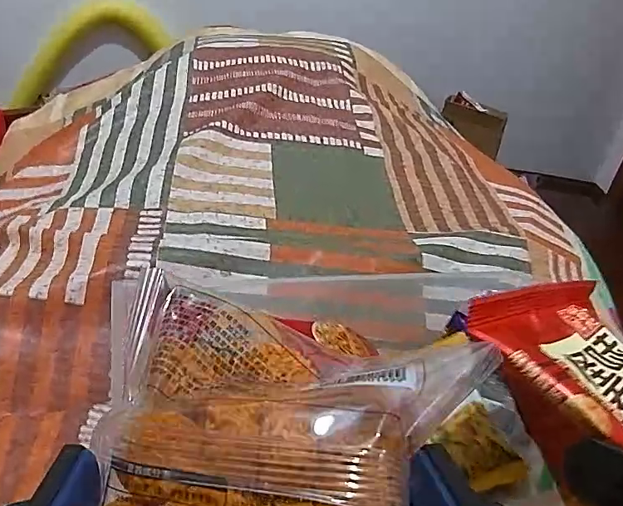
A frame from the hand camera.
Q1. distance camera the patchwork bedspread near column 304, row 183
(a) 63.8 centimetres (b) 92.4 centimetres (c) 44.0 centimetres (d) 30.3 centimetres
A1. (c)

Q2. Give the 3D distance separating the patchwork bedspread near column 304, row 183 and the spot at column 234, row 102.
(a) 12.8 centimetres (b) 8.9 centimetres
A2. (a)

Q3. What's the range from the camera to the spot at column 234, row 102?
(a) 49.7 centimetres (b) 23.8 centimetres
A3. (a)

Q4. How far into the scene is the spot at column 169, row 153, counting from the camera?
(a) 23.1 centimetres (b) 42.7 centimetres
A4. (b)

Q5. Check whether the distance from the camera to the spot at column 259, row 262 is below 80 centimetres.
(a) No (b) Yes
A5. (b)

Q6. What distance separates the spot at column 620, row 261 from the camera?
(a) 365.9 centimetres (b) 187.0 centimetres
A6. (b)

Q7. Which object has the greater depth, the spot at column 12, row 76 or the spot at column 270, row 493?
(a) the spot at column 270, row 493 (b) the spot at column 12, row 76
A7. (b)

Q8. What depth would a depth sensor at the camera report for the spot at column 238, row 413?
(a) 9.7 centimetres (b) 4.6 centimetres (c) 6.7 centimetres
A8. (a)

